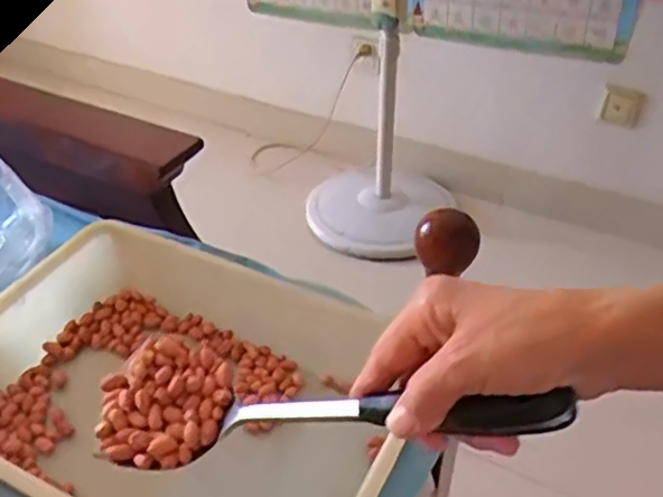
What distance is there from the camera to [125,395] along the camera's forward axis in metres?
0.467

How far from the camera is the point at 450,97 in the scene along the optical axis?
5.883ft

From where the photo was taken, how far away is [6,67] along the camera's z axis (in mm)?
2153

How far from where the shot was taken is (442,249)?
625 mm

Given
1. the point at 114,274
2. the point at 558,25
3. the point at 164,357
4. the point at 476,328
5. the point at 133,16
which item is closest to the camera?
the point at 476,328

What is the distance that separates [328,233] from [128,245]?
1.057 metres

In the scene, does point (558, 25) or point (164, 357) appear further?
point (558, 25)

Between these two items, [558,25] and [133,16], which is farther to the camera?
[133,16]

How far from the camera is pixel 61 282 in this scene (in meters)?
0.654

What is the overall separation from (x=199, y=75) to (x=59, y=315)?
1490 millimetres

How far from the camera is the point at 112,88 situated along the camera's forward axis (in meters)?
2.105

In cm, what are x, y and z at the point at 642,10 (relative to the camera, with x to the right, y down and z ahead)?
(62.0, -47.5, 138.9)

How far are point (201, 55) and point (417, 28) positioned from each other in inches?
26.77

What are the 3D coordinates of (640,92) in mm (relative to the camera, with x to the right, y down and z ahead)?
(690, -349, 1555)

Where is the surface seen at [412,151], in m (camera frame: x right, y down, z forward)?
(0.219, -0.262, 1.867)

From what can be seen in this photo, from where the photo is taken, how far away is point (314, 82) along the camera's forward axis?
183.9cm

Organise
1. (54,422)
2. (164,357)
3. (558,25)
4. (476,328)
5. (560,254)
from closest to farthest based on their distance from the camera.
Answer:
(476,328), (164,357), (54,422), (558,25), (560,254)

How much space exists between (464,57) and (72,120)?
110.2 cm

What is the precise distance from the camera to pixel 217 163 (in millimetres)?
2036

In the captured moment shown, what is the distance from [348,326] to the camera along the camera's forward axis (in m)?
0.613

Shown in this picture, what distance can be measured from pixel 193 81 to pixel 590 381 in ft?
6.232

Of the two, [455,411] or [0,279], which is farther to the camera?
[0,279]

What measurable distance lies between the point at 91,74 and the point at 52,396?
68.40 inches
